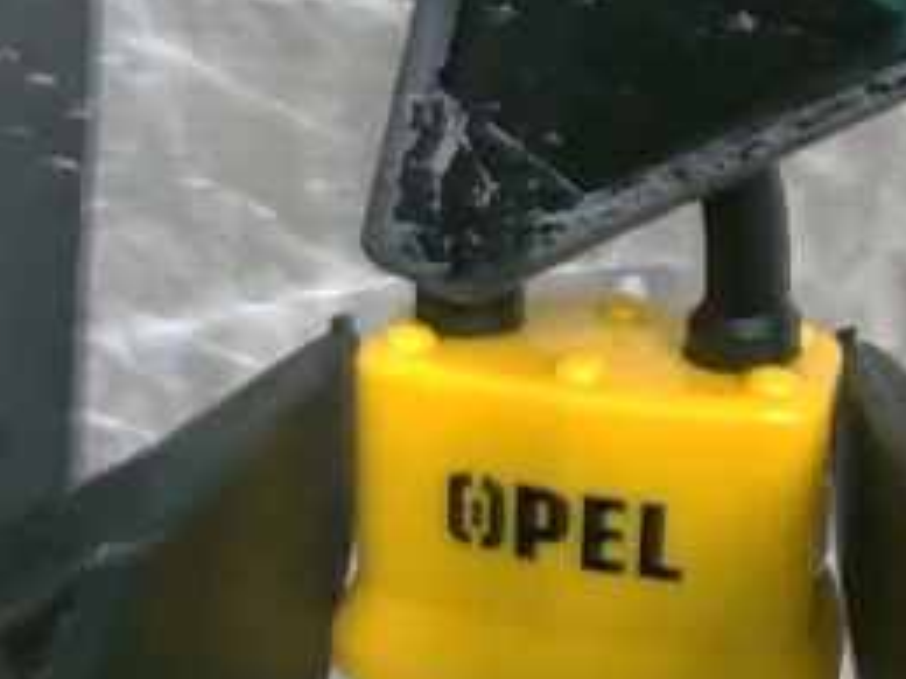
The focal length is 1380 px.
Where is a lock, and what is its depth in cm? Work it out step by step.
Pixel: (592, 477)
Edge pixels: (358, 491), (827, 491)
Apparent size = 827 - 358 = 469 px
Physical size: about 4.3 cm
Depth = focal length * physical size / apparent size = 1380 * 4.3 / 469 = 12.7 cm
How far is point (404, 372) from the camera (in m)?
0.124
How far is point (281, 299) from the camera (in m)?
0.335
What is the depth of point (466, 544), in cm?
12.5
